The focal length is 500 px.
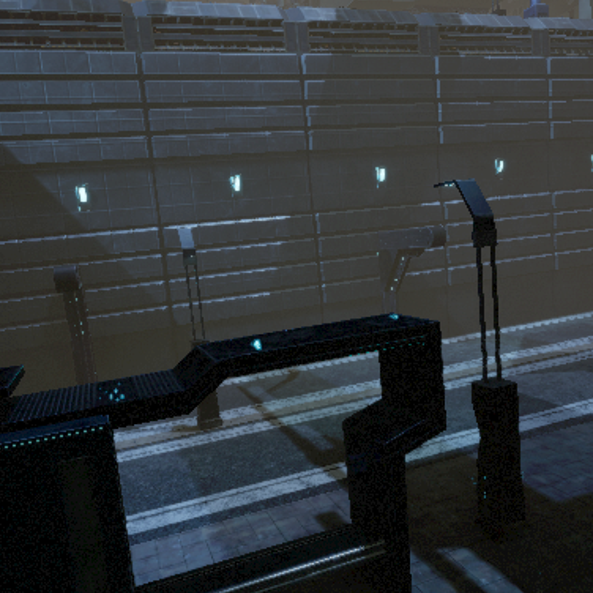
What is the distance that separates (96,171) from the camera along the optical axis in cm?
1693

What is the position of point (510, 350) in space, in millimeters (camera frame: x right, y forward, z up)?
(7993, 19734, -2055)

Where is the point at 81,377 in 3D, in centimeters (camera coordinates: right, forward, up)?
(-739, 1670, -277)

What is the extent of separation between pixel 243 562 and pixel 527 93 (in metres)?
23.5

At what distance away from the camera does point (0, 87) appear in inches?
610

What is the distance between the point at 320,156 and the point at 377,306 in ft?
21.5

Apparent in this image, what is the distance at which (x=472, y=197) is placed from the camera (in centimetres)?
788

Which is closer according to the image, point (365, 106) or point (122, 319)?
point (122, 319)

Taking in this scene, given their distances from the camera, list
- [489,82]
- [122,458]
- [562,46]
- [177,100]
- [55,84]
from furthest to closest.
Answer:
[562,46]
[489,82]
[177,100]
[55,84]
[122,458]

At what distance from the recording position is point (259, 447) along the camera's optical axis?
40.9ft

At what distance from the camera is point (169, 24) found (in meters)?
17.8

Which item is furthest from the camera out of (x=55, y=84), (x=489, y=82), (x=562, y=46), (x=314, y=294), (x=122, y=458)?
(x=562, y=46)

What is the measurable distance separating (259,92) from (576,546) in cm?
1663

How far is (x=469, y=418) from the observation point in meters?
13.3

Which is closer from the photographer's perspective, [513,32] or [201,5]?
[201,5]

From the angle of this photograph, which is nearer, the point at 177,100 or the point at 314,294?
the point at 177,100

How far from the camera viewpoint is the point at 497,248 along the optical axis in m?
23.3

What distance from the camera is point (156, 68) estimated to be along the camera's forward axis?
17268mm

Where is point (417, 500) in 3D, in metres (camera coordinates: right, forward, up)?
(2.19, 9.49, -3.77)

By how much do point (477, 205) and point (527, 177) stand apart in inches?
722

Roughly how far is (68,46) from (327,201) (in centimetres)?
1067

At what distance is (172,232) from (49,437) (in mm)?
13901

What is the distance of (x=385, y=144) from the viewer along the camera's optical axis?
20.8 meters
